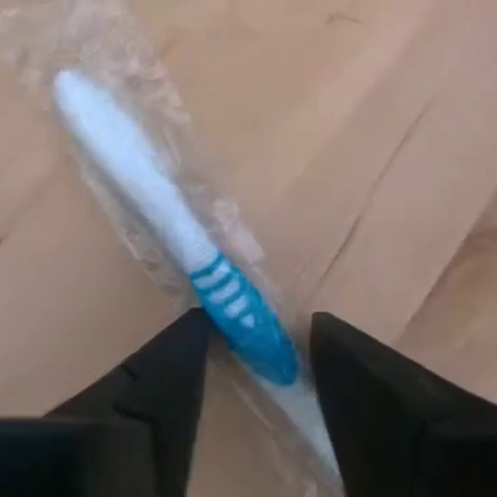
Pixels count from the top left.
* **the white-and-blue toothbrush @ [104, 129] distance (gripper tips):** 2.3 in
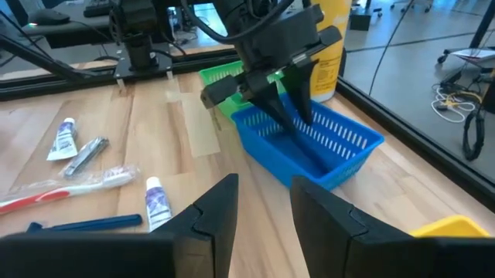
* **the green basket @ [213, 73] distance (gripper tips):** 15.1 in
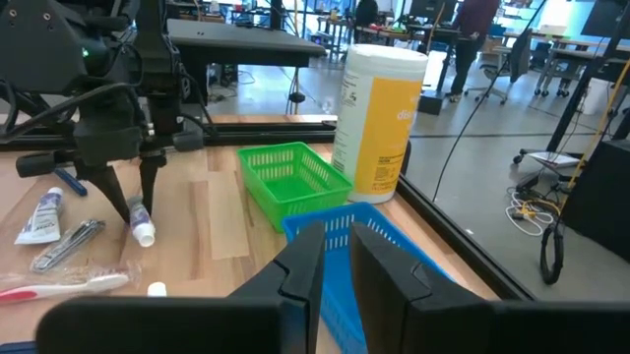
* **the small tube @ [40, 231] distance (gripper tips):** 15.1 in
